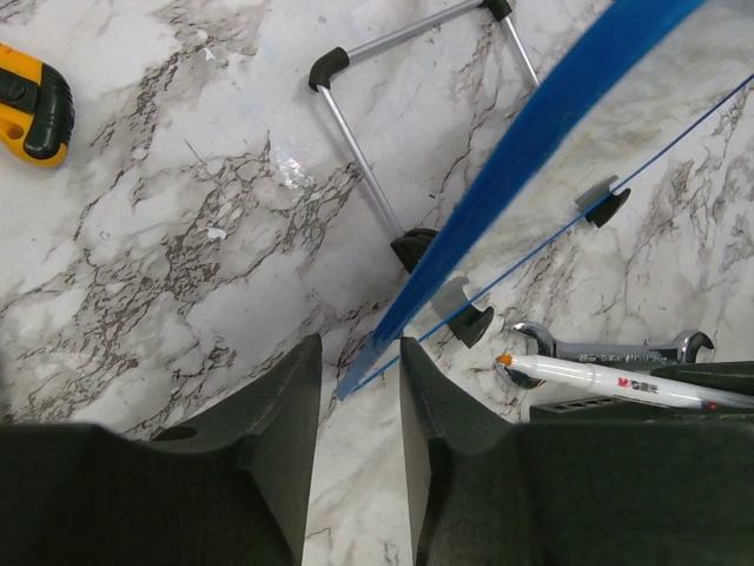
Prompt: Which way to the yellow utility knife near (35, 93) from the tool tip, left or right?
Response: left

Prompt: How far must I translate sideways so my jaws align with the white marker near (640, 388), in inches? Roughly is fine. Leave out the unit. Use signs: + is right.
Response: 4

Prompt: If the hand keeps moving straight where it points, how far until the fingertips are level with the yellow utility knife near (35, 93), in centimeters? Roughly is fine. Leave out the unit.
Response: 9

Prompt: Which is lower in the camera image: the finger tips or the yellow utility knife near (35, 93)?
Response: the finger tips

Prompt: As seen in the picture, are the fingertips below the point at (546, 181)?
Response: yes

